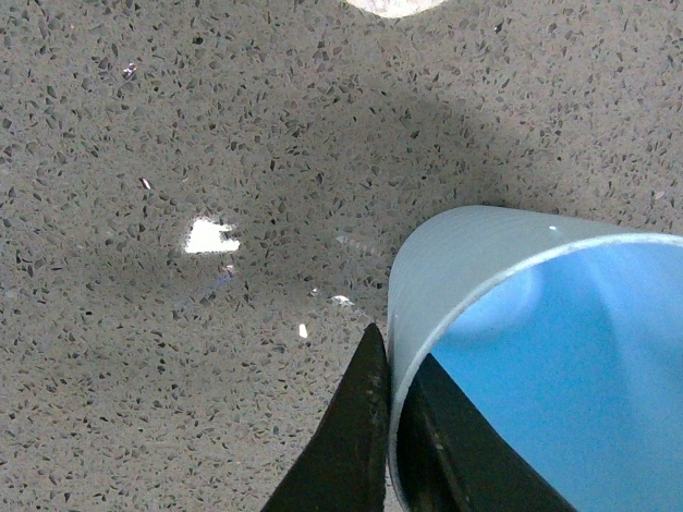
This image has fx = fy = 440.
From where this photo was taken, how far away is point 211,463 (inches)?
6.3 inches
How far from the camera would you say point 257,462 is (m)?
0.163 meters
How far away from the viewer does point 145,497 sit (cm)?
15.9 centimeters
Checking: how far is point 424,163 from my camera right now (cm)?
14.7 centimeters
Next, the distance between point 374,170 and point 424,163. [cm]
1.7 centimeters
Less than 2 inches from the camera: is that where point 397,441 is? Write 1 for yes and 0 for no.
0
